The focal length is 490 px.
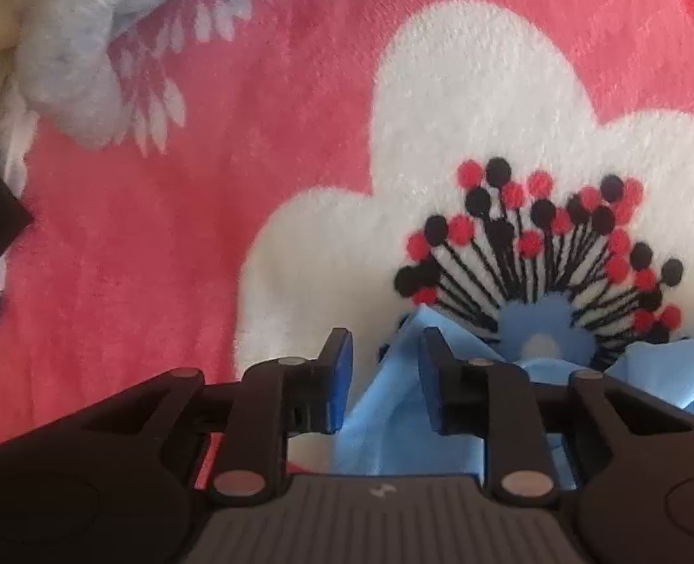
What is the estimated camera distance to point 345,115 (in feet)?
0.633

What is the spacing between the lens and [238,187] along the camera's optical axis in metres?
0.206

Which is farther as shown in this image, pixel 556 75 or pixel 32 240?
pixel 32 240

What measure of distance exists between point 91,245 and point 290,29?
0.146 metres

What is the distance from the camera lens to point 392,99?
0.188m

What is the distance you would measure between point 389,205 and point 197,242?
8.8cm

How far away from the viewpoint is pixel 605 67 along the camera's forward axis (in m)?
0.166

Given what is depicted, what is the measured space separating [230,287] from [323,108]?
8.6 centimetres

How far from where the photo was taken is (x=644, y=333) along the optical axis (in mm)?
166

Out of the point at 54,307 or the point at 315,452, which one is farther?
the point at 54,307

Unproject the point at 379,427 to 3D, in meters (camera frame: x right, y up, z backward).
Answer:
(0.010, -0.048, -0.155)

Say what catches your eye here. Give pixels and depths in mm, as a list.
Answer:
- white flower (505,135): 177 mm
- pink blanket (256,162): 203 mm

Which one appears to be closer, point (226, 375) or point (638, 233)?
point (638, 233)

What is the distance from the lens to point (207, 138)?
0.688 ft

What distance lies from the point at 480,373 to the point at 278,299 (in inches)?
4.79

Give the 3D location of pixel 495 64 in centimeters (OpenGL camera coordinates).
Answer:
(6.0, 8.7, -17.7)

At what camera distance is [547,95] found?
0.173 m

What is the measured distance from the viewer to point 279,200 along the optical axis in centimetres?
20.1
